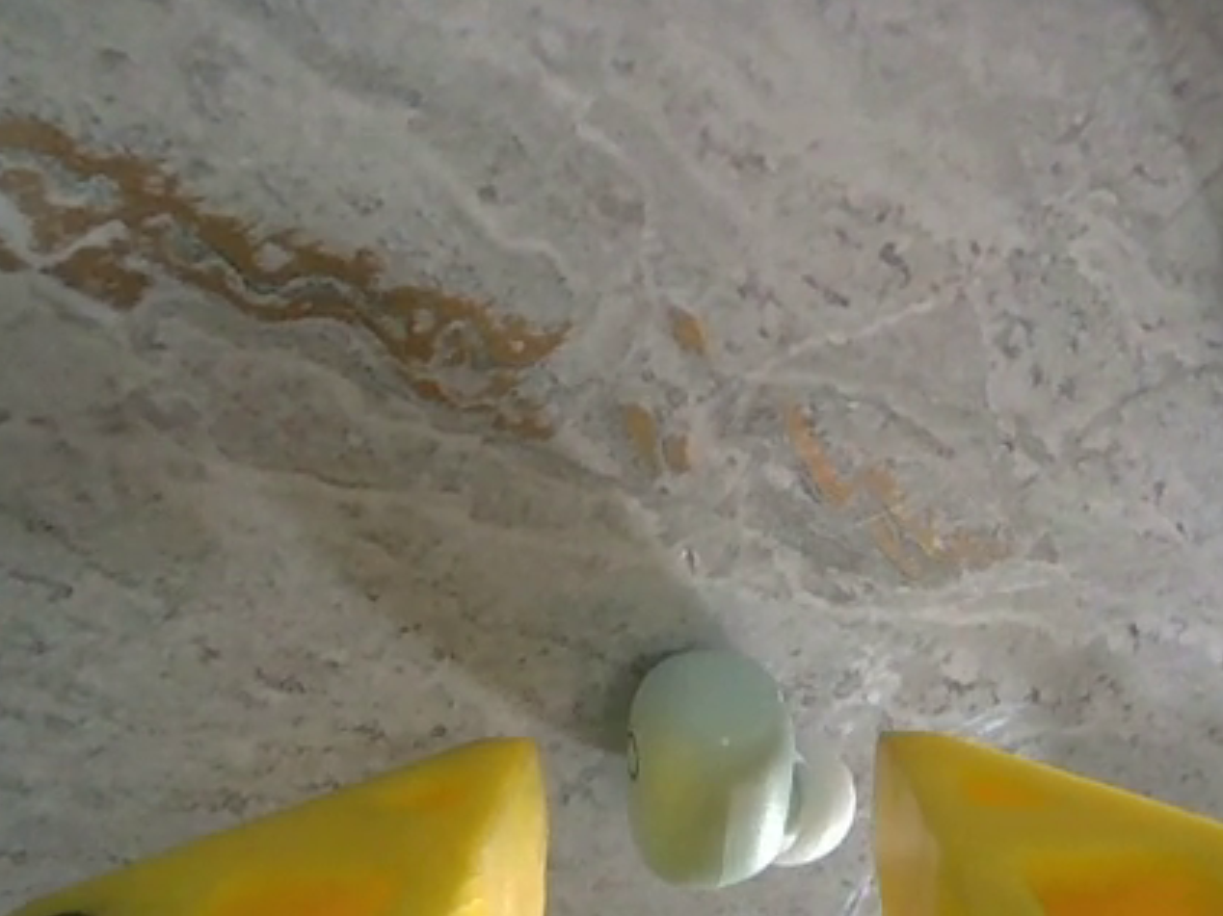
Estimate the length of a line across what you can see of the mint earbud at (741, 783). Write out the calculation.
Real size ~ 1.9 cm
Endpoints: (741, 651), (741, 882)
Size in pixels = 882 - 651 = 231 px
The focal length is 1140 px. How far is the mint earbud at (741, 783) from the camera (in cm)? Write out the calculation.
Distance from the camera = focal length * real size / size in pixels = 1140 * 1.9 / 231 = 9.4 cm
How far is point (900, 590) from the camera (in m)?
0.112
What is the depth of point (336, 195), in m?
0.079
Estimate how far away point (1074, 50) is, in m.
0.097
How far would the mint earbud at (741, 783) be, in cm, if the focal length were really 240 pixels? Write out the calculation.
Distance from the camera = focal length * real size / size in pixels = 240 * 1.9 / 231 = 2.0 cm
